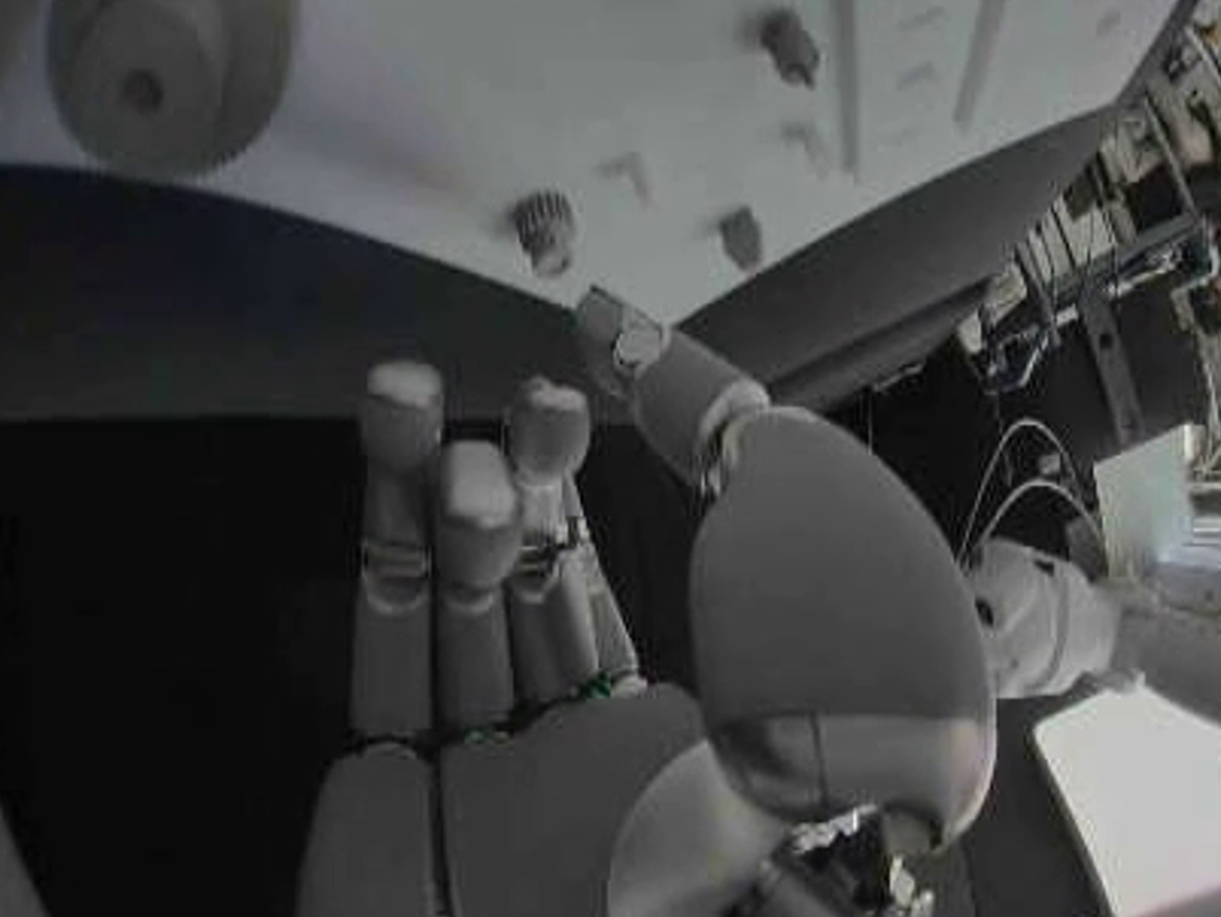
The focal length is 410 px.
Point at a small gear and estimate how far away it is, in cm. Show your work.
Position in the image: (551, 229)
Endpoints: (521, 248), (575, 220)
Apparent size = sqrt((575 - 521)**2 + (248 - 220)**2) = 61 px
Real size ~ 2.1 cm
Distance from the camera = focal length * real size / apparent size = 410 * 2.1 / 61 = 14.1 cm
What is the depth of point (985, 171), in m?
0.203
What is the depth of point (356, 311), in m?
0.147
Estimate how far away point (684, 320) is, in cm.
30.2
